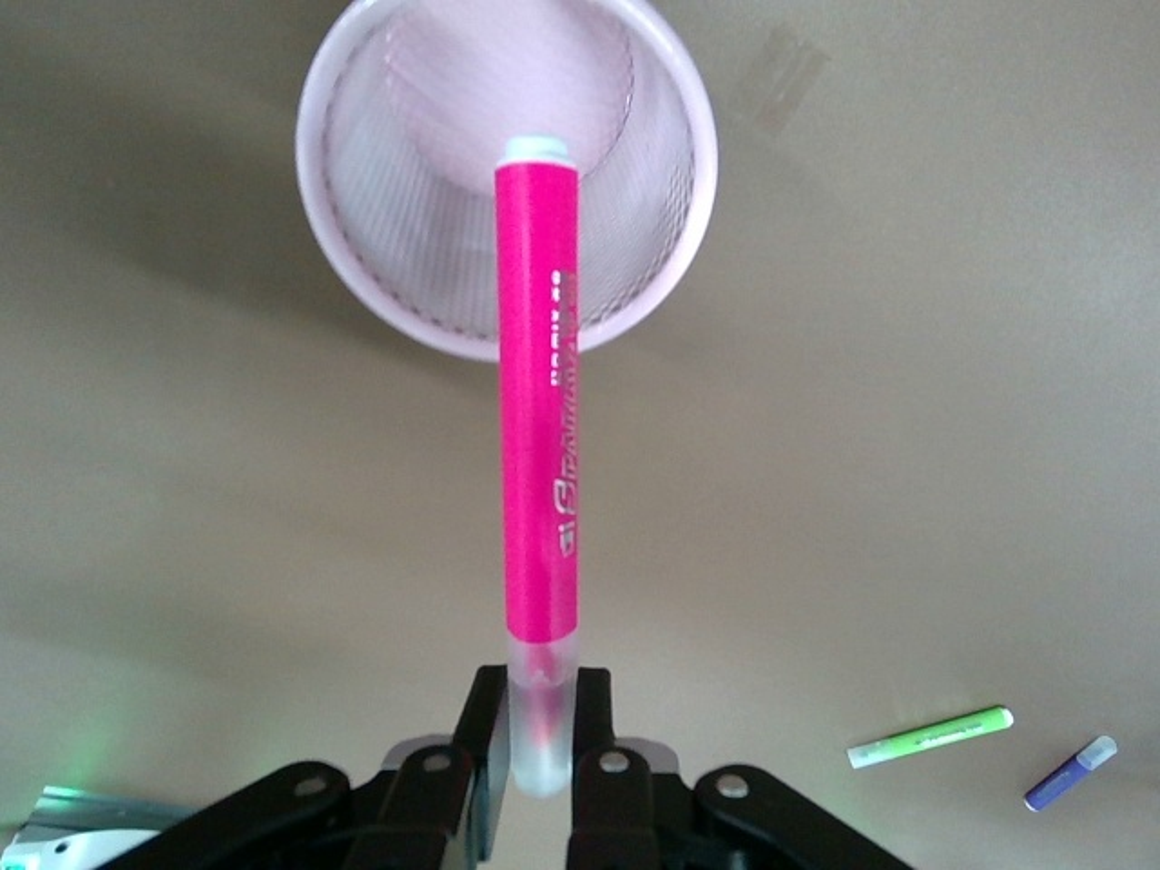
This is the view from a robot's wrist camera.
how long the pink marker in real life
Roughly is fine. 13 cm
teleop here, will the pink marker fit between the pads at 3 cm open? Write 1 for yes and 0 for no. 1
